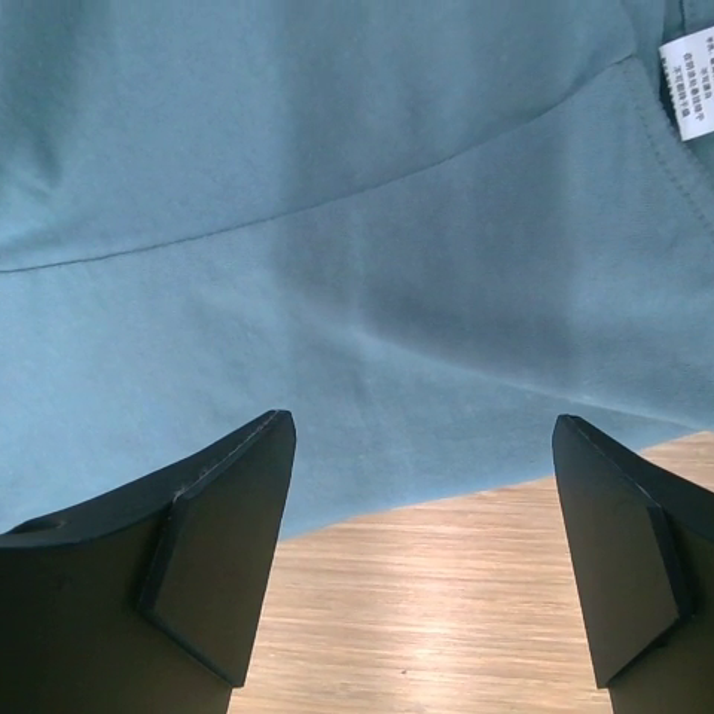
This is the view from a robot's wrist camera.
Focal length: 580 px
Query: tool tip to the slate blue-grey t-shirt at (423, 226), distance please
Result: 67 millimeters.
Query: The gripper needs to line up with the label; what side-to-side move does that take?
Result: Right: 78 millimeters.
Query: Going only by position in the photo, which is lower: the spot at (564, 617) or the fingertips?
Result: The spot at (564, 617).
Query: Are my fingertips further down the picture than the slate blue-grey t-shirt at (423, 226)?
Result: Yes.
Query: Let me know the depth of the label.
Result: 158 millimeters.
